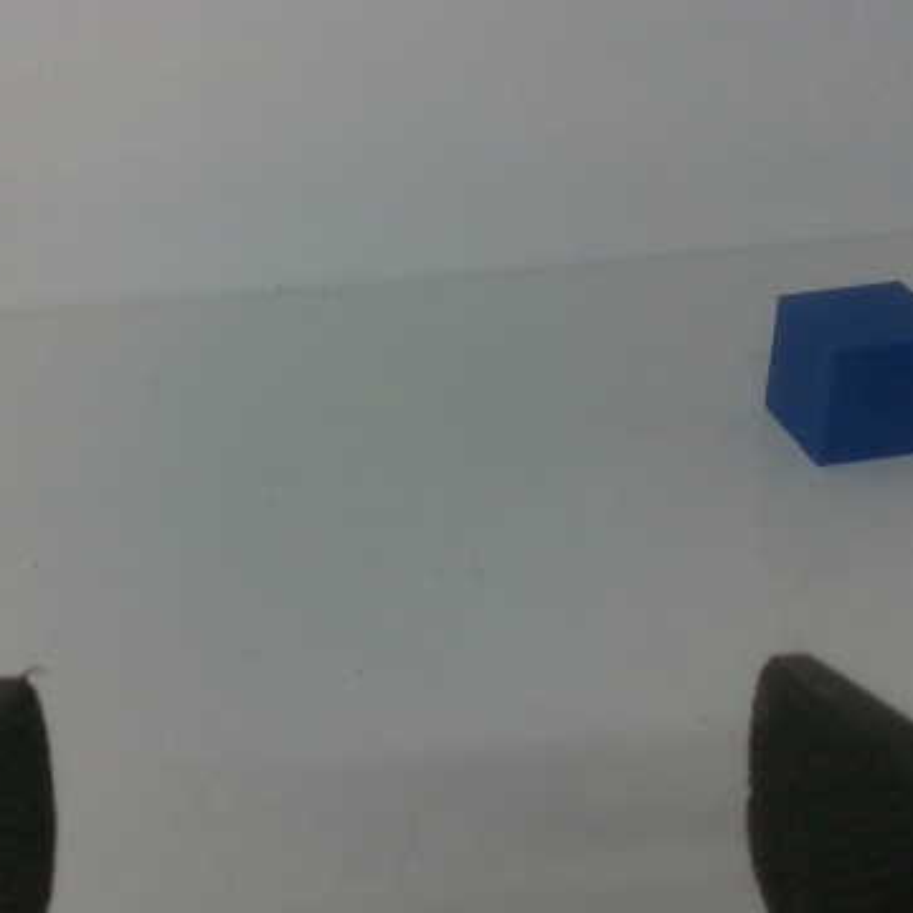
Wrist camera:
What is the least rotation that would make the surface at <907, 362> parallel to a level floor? About 87 deg
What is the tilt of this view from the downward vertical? About 57 deg
